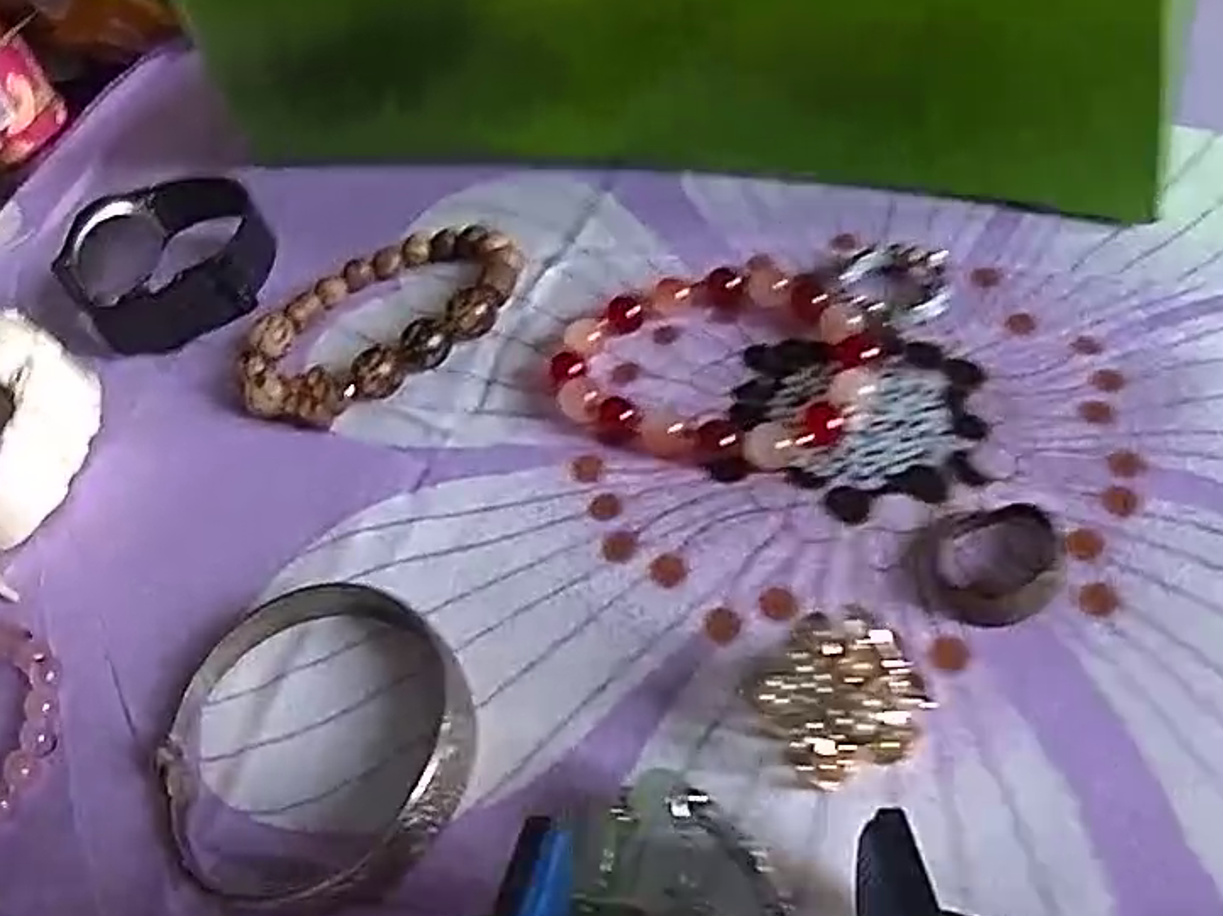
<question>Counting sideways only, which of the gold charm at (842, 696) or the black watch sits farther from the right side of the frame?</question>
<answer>the black watch</answer>
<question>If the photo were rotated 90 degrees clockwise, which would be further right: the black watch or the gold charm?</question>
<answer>the black watch</answer>
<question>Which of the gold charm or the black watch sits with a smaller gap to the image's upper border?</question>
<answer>the black watch</answer>
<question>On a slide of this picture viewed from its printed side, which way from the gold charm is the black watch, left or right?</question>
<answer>left</answer>
